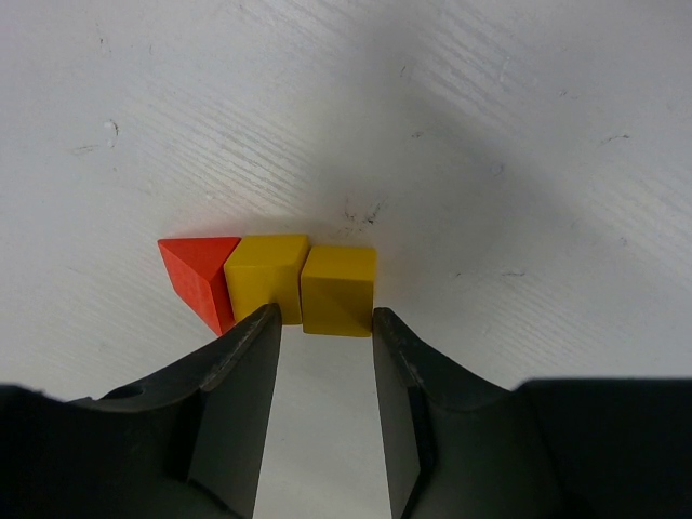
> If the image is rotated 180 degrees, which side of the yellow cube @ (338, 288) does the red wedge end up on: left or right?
right
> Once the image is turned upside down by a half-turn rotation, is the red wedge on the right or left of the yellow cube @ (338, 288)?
right
